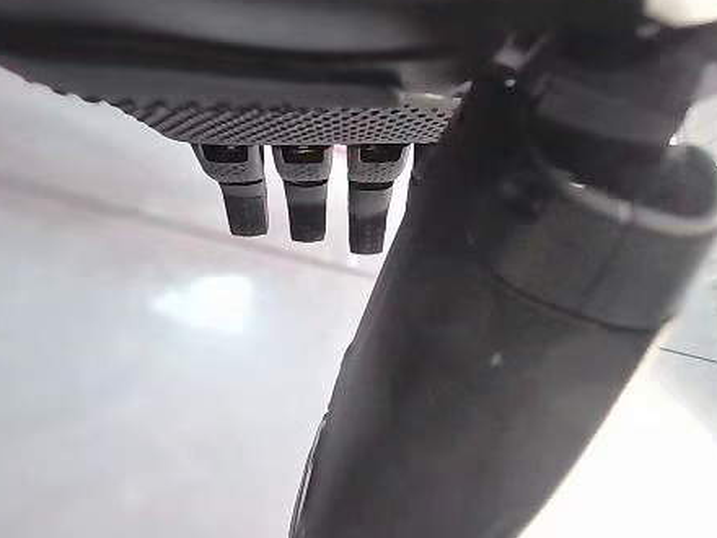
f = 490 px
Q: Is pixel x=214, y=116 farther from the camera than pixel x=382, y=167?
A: No.
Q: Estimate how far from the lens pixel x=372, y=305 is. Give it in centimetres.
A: Roughly 6.7 cm.
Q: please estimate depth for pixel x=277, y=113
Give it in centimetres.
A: Depth: 6.5 cm.
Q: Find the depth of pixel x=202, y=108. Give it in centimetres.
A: About 6.4 cm from the camera.
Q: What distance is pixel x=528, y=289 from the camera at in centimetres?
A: Around 5.0 cm.
